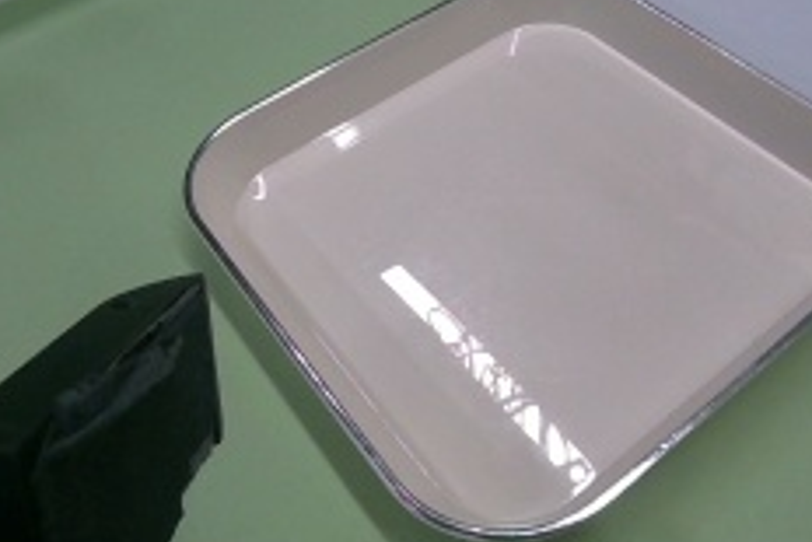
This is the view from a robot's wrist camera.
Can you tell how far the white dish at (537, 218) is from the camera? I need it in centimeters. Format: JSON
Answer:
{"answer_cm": 21.7}
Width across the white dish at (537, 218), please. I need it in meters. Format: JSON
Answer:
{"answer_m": 0.152}
